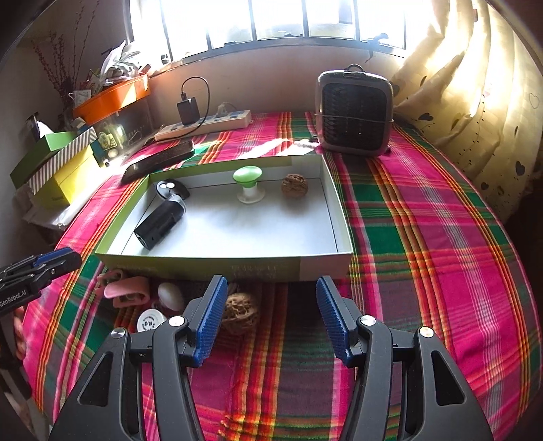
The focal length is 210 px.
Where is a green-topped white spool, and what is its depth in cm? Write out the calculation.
Position in the image: (246, 176)
Opposite edges: (246, 166), (253, 202)
Size in the image = sqrt((253 - 246)^2 + (202 - 166)^2) = 37 px
Actual size ≈ 4.3 cm
Depth = focal length * actual size / size in the image = 210 * 4.3 / 37 = 24.4 cm
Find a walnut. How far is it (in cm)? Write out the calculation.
Position in the image: (295, 184)
Opposite edges: (281, 186), (307, 186)
Size in the image = 307 - 281 = 26 px
Actual size ≈ 2.8 cm
Depth = focal length * actual size / size in the image = 210 * 2.8 / 26 = 22.6 cm
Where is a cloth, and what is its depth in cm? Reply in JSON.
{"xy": [436, 261], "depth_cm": 15.7}
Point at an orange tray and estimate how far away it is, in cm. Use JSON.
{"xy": [127, 92], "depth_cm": 39.8}
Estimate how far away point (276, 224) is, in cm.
21.1
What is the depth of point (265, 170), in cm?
25.3
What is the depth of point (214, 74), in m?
0.48
